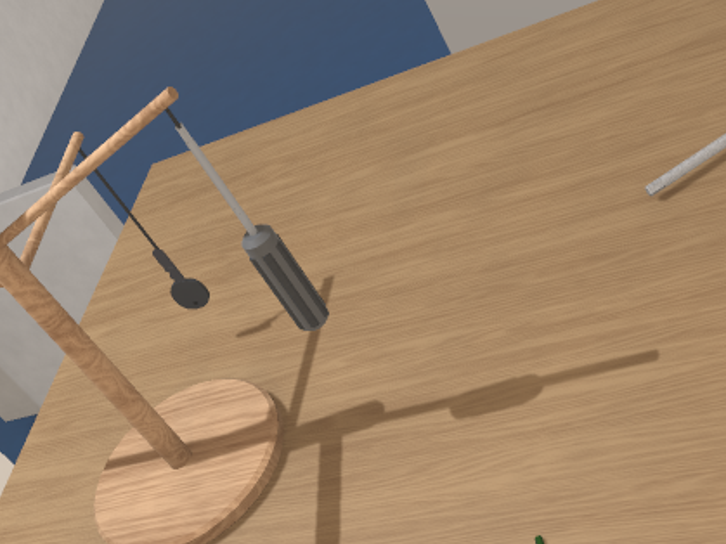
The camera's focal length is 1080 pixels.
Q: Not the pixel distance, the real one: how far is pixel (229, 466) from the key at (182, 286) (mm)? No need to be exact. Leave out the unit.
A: 149
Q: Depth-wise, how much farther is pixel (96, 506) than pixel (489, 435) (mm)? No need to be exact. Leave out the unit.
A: 96
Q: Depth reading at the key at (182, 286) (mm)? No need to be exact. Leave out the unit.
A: 761
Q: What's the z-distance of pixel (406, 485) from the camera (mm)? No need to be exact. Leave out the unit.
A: 613
